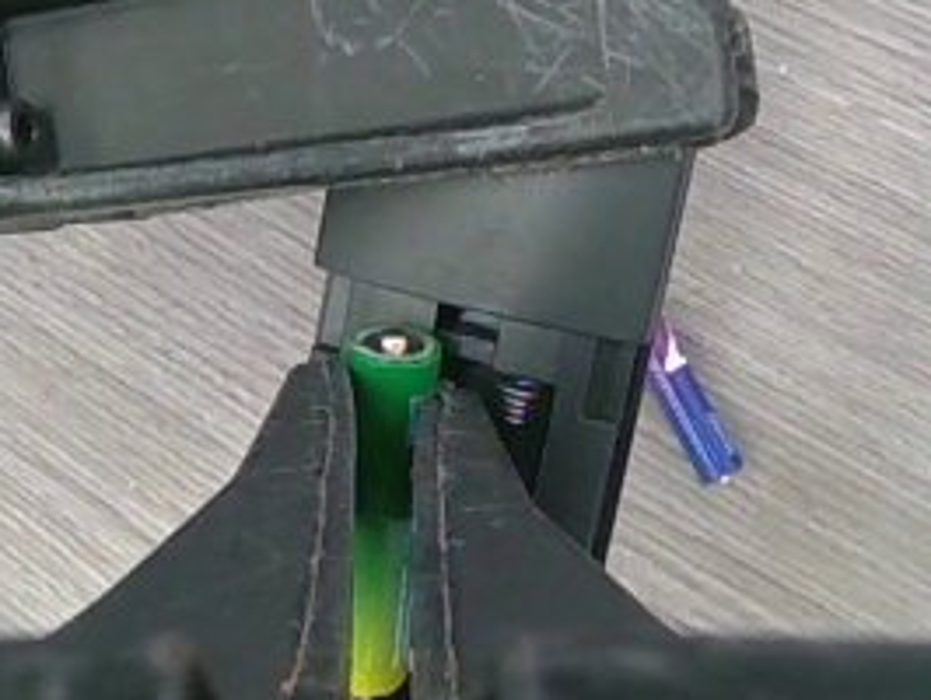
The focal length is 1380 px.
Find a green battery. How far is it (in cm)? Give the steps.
Pixel: (390, 358)
Edge pixels: (392, 330), (392, 694)
Size in the image = 694 − 330 = 364 px
Actual size ≈ 3.6 cm
Depth = focal length × actual size / size in the image = 1380 × 3.6 / 364 = 13.6 cm
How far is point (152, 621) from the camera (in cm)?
8.3
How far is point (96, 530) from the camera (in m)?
0.338
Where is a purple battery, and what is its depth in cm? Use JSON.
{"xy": [677, 390], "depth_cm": 30.6}
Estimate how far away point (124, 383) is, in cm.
34.4
